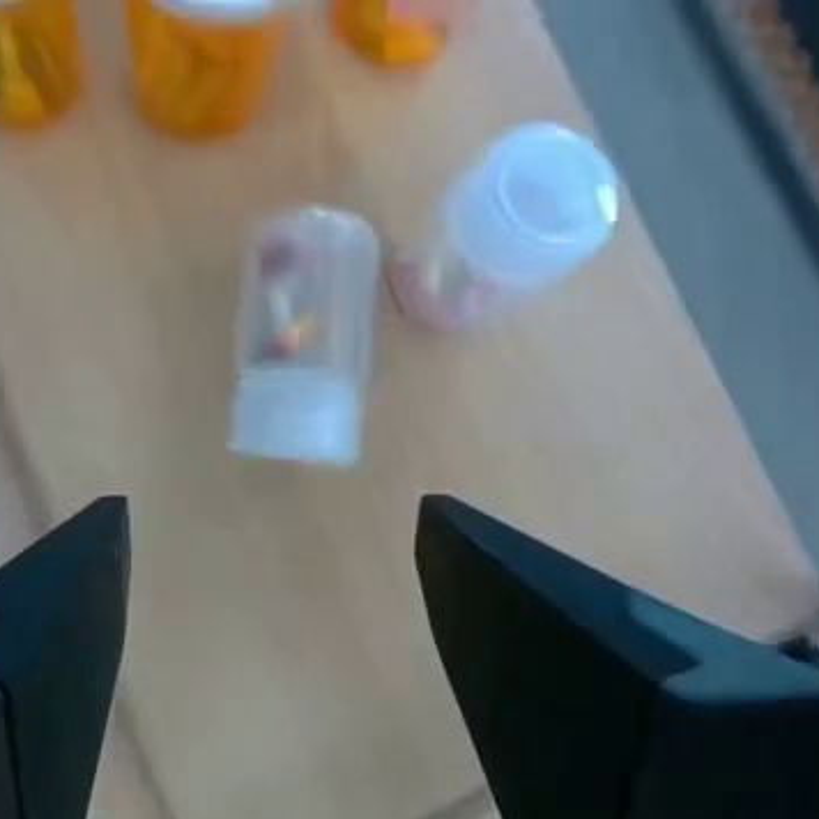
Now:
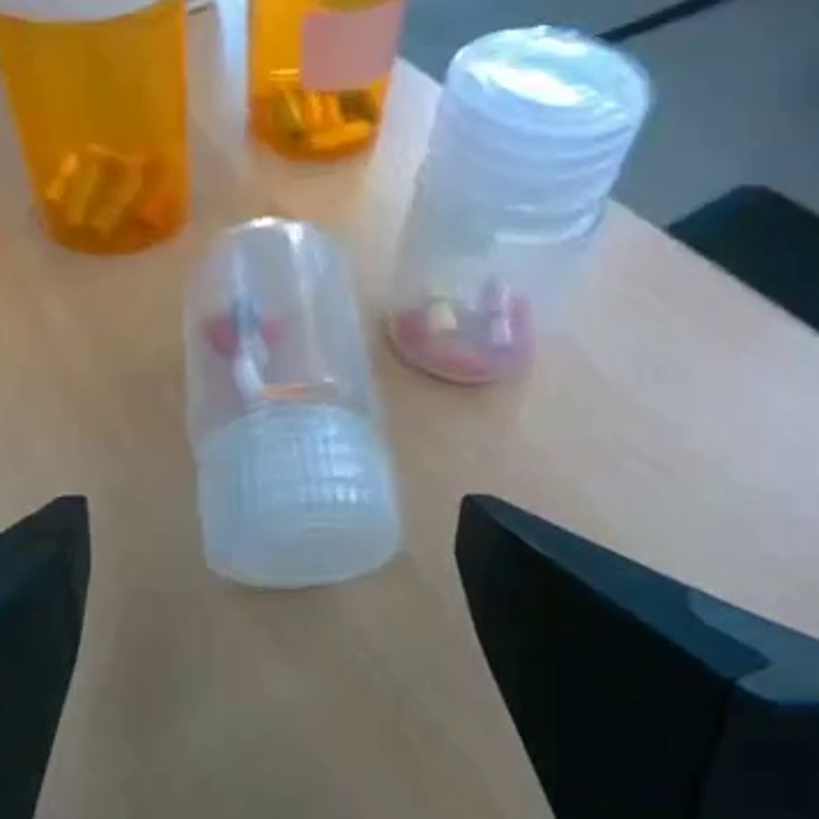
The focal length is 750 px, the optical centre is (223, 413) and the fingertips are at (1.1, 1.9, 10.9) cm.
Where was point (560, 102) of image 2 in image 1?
[552, 215]
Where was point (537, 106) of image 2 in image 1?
[534, 216]
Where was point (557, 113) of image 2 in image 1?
[546, 226]
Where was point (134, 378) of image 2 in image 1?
[197, 271]
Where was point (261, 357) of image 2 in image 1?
[298, 321]
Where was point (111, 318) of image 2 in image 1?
[182, 207]
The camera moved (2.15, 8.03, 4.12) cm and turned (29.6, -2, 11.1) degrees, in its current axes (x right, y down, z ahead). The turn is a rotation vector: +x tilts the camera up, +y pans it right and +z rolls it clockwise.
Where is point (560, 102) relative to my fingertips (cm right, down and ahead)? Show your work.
Match in image 1: (552, 215)
Lens distortion: small
Without the rotation = (552, 215) rotated by (-29.6, 2, -11.1) degrees = (570, 546)
Disparity in y = 546 − 102 = 444 px
Pixels from centre = 546 − 413 = 133 px
Depth = (focal length × move down − pixels from centre × move ahead) / disparity = (750 × 8.03 − 133 × 4.12) / 444 = (6022.5 − 547.96) / 444 = 5474.54 / 444 = 12.3 cm
Right of the camera = (x − centre x) × depth / focal length = (560 − 223) × 12.3 / 750 = 5.5 cm
Down from the camera = (y − centre y) × depth / focal length = (102 − 413) × 12.3 / 750 = -5.1 cm
From the fingertips = (right, down, depth) − fingertips = (5.5, -5.1, 12.3) − (1.1, 1.9, 10.9) = (4.4, -7.0, 1.4) cm
Between the fingers? no
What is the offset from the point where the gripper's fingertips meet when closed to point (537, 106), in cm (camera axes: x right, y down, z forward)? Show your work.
Match in image 1: (534, 216)
Lens distortion: small
Without the rotation = (534, 216) rotated by (-29.6, 2, -11.1) degrees = (553, 550)
Disparity in y = 550 − 106 = 444 px
Pixels from centre = 550 − 413 = 137 px
Depth = (focal length × move down − pixels from centre × move ahead) / disparity = (750 × 8.03 − 137 × 4.12) / 444 = (6022.5 − 564.44) / 444 = 5458.06 / 444 = 12.3 cm
Right of the camera = (x − centre x) × depth / focal length = (537 − 223) × 12.3 / 750 = 5.1 cm
Down from the camera = (y − centre y) × depth / focal length = (106 − 413) × 12.3 / 750 = -5.0 cm
From the fingertips = (right, down, depth) − fingertips = (5.1, -5.0, 12.3) − (1.1, 1.9, 10.9) = (4.0, -6.9, 1.4) cm
Between the fingers? no
